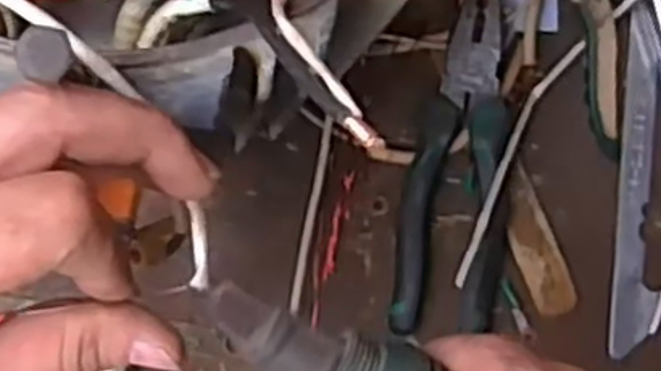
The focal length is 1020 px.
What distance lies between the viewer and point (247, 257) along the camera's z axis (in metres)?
0.56

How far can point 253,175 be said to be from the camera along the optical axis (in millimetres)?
563

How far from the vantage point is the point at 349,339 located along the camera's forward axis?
298mm

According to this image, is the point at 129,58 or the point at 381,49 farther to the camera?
the point at 381,49

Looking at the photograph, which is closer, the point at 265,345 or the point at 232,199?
the point at 265,345

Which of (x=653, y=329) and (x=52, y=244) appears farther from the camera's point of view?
(x=653, y=329)

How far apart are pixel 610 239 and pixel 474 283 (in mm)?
86

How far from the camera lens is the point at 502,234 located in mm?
562

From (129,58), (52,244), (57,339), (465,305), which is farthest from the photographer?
(465,305)

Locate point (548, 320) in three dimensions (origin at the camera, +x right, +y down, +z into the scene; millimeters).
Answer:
(120, 74, 565)

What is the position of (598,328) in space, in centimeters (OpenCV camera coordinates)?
(14.8, 7.9, 56.8)

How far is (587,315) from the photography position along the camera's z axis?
56.8 centimetres

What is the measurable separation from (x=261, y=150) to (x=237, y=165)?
16 mm

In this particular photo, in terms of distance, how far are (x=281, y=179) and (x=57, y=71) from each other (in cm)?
30.8

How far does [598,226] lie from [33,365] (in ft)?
1.25

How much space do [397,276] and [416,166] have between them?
2.37 inches

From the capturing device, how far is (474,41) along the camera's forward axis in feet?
1.81

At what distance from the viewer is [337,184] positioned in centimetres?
55.8

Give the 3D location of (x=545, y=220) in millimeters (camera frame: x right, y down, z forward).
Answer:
(119, 19, 570)

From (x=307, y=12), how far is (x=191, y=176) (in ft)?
0.21

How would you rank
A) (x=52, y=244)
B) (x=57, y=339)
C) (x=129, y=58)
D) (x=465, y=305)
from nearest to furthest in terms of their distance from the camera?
1. (x=52, y=244)
2. (x=57, y=339)
3. (x=129, y=58)
4. (x=465, y=305)

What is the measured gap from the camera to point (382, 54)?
22.33 inches

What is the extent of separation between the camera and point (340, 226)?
1.831 feet
